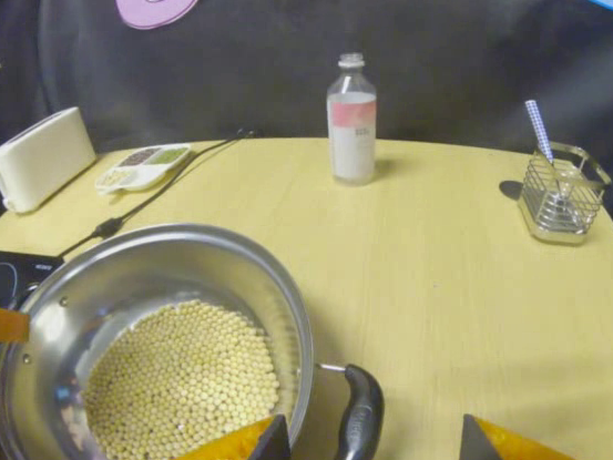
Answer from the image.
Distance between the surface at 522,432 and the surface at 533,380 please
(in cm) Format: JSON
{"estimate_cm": 5.3}
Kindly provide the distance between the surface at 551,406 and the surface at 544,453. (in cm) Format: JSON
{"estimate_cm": 17.1}
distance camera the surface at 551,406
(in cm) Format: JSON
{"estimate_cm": 19.2}
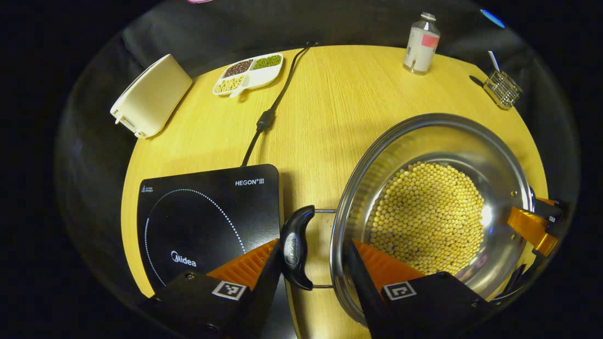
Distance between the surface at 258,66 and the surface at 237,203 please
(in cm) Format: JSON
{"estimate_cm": 35.4}
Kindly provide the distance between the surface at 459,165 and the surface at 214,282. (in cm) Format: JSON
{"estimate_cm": 28.4}
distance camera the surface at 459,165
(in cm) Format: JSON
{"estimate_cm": 16.3}
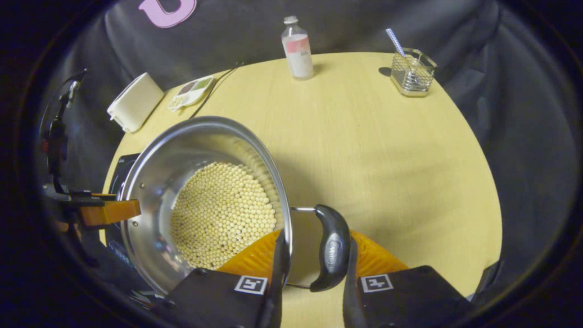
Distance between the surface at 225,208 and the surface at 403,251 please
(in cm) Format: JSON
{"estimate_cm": 25.4}
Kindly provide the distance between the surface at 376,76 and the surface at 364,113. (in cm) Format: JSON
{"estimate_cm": 17.7}
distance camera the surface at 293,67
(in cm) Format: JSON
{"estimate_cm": 39.2}
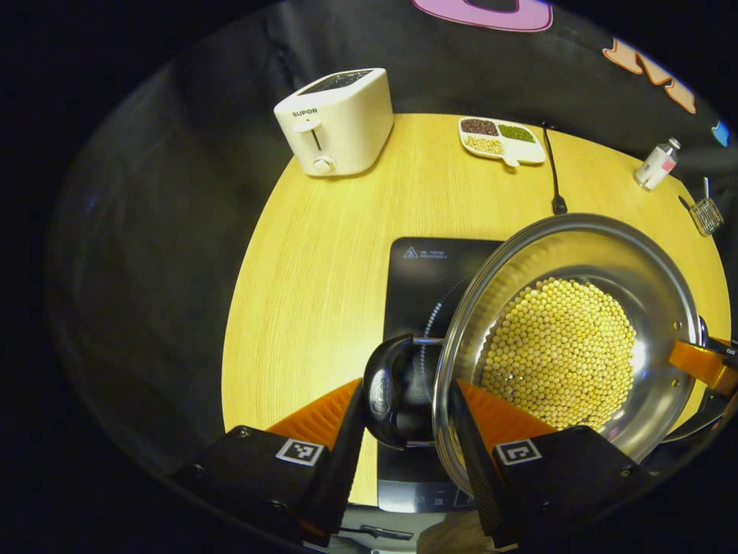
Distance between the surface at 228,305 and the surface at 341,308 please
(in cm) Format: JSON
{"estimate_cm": 16.9}
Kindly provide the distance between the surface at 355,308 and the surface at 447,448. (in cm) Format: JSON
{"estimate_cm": 18.9}
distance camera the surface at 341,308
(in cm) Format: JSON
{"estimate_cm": 27.0}
